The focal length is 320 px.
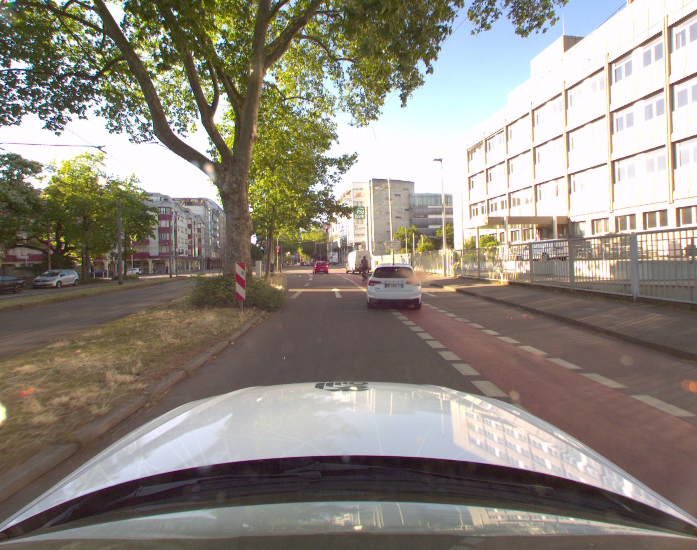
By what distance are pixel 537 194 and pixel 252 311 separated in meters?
42.3

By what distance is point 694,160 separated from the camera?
25.6 m

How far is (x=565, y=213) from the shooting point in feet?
120

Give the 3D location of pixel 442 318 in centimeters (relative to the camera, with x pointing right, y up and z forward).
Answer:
(239, -109, 853)

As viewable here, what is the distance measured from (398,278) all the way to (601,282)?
23.5ft

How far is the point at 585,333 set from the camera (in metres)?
7.05

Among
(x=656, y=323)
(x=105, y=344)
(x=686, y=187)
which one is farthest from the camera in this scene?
(x=686, y=187)

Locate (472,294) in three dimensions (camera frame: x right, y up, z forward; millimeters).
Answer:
(5284, -829, 14119)

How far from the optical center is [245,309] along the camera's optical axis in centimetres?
900

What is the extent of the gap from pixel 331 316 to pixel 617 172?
35775 mm

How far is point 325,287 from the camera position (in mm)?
18457

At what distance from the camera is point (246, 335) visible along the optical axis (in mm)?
6655

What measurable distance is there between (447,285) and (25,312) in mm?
18573

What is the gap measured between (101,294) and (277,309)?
46.7 ft

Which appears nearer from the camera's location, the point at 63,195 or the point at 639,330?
the point at 639,330

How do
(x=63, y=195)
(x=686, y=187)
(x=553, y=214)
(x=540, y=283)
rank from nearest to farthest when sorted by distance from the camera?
(x=540, y=283), (x=686, y=187), (x=63, y=195), (x=553, y=214)

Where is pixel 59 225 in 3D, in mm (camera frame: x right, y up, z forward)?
(-33576, 5736, 36045)

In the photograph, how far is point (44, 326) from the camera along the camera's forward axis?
8.53m

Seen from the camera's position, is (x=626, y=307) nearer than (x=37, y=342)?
No

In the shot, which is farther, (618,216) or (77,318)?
(618,216)

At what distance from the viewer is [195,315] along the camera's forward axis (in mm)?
8095

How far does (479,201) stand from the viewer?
51521mm

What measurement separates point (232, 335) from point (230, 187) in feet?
21.0
